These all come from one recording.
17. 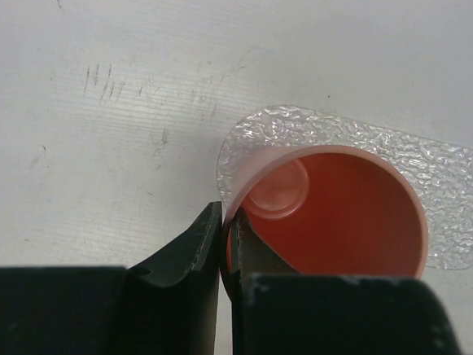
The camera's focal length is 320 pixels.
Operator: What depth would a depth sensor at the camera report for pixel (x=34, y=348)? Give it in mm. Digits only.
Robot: 29
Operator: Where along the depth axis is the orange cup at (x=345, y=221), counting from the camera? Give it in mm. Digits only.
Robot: 181
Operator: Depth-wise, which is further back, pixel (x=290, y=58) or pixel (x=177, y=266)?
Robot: pixel (x=290, y=58)
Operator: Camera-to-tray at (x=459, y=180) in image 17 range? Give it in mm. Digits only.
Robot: 299
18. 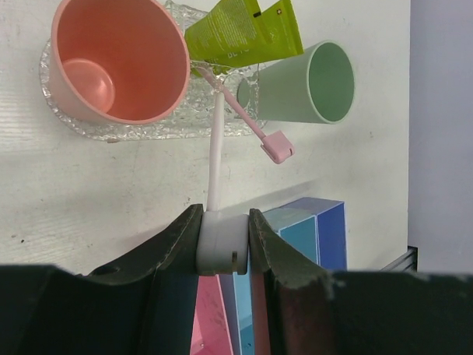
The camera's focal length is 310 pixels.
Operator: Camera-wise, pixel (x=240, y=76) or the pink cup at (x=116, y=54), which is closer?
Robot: pink cup at (x=116, y=54)
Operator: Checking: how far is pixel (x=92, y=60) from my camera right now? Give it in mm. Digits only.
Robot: 292
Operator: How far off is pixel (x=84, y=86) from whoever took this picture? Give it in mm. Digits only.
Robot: 293
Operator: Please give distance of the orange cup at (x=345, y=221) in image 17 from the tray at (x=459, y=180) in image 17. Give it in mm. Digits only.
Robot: 192
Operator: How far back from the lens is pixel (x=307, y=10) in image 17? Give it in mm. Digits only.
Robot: 262
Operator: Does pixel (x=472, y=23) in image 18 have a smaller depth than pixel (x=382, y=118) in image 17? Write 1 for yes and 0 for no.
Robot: 0
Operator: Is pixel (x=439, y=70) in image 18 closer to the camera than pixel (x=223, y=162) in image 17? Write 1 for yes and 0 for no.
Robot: 0
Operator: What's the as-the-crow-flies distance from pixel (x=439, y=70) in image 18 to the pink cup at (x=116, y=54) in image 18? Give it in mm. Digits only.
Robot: 745
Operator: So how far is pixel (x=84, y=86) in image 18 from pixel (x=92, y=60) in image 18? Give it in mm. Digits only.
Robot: 26
